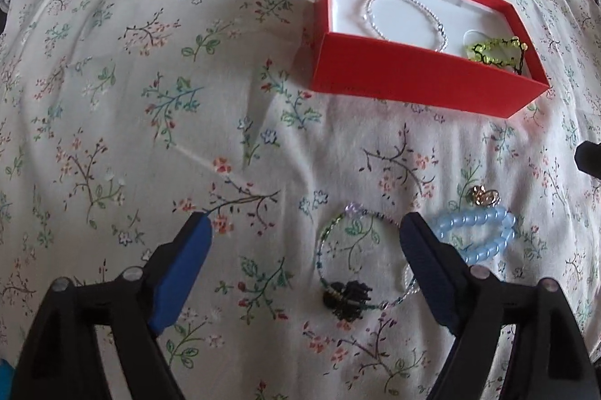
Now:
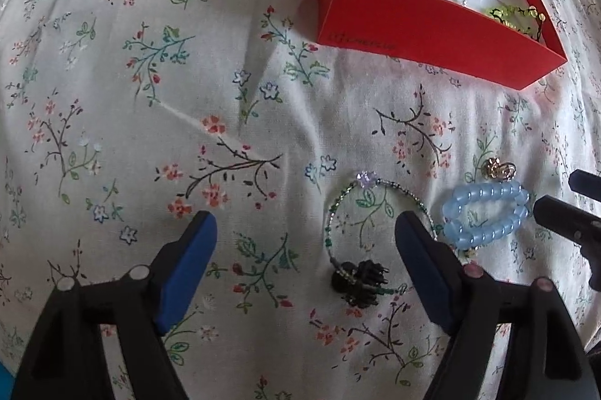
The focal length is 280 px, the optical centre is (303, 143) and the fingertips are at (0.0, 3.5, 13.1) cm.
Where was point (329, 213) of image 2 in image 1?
[320, 240]
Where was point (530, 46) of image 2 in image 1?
[511, 80]
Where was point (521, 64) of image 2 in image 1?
[504, 96]
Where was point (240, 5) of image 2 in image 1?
[242, 58]
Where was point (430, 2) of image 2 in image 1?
[410, 52]
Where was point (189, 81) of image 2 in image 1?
[200, 127]
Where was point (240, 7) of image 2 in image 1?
[242, 60]
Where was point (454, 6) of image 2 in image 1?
[432, 53]
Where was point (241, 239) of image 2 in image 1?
[245, 262]
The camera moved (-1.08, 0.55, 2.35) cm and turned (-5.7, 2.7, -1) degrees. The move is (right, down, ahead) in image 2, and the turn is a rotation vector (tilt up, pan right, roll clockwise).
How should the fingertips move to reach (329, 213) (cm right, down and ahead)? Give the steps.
In image 1: (320, 240)
Lens distortion: small
Without the rotation = (320, 240) rotated by (5.7, -2.7, 1) degrees = (305, 210)
Shift in x = 305 - 329 = -24 px
Pixels from centre = 305 - 303 = 2 px
Depth = (focal length · move right - pixels from centre · move ahead) / shift = (280 · (-1.08) - 2 · 2.35) / (-24) = (-302.4 - 4.7) / (-24) = -307.1 / (-24) = 12.8 cm
Right of the camera = (x - centre x) · depth / focal length = (329 - 303) · 12.8 / 280 = 1.2 cm
Down from the camera = (y - centre y) · depth / focal length = (213 - 143) · 12.8 / 280 = 3.2 cm
Offset = (right, down, depth) - fingertips = (1.2, 3.2, 12.8) - (0.0, 3.5, 13.1) = (1.2, -0.3, -0.3) cm
Between the fingers? yes
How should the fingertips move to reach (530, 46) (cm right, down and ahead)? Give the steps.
In image 1: (511, 80)
Lens distortion: too large to triangulate
Depth ≈ 12.5 cm
Right of the camera ≈ 14.3 cm
Down from the camera ≈ -6.1 cm
Offset = (right, down, depth) - fingertips = (14.3, -6.1, 12.5) - (0.0, 3.5, 13.1) = (14.3, -9.6, -0.6) cm
Between the fingers? no
